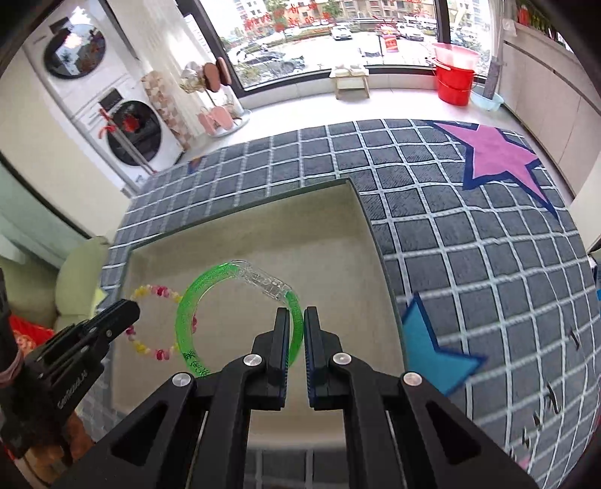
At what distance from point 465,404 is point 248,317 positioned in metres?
0.20

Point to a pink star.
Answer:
[500, 158]

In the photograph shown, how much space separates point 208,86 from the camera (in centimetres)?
117.9

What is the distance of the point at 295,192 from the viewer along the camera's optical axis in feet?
0.70

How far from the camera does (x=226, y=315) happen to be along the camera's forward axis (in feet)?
0.66

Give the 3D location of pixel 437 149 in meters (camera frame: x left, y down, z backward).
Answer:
(-0.185, -0.139, -0.234)

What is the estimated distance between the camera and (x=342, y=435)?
13.2 cm

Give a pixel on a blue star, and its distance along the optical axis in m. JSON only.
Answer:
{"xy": [432, 350], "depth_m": 0.144}

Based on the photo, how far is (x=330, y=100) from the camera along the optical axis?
141.1 centimetres

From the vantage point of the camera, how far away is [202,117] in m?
1.40

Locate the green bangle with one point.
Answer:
[240, 316]

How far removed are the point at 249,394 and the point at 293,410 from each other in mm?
115

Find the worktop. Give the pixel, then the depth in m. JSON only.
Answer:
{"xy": [470, 233], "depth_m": 0.174}

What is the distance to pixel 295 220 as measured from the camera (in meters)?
0.22

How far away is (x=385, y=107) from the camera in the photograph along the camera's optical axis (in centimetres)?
121.2

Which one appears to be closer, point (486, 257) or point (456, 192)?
point (486, 257)

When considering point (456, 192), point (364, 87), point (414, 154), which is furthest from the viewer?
point (364, 87)

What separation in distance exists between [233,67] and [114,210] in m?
1.46

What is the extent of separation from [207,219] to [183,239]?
0.135 feet

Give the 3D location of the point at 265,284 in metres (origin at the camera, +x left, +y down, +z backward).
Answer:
(0.016, 0.016, -0.129)

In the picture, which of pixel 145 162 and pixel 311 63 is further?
pixel 311 63
